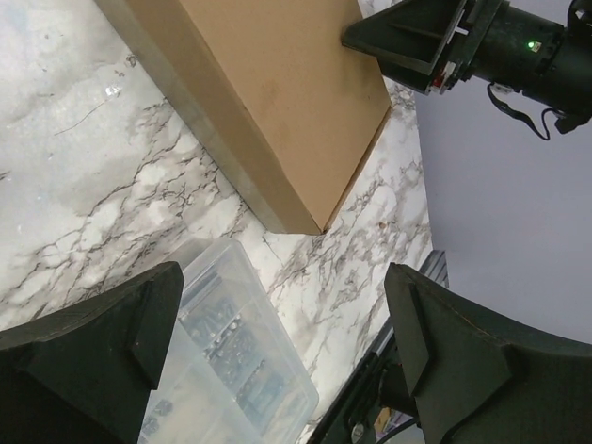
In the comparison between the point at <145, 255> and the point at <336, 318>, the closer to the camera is the point at <145, 255>.
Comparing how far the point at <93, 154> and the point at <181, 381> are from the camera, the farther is the point at <181, 381>.
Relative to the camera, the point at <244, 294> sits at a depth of 315 mm.
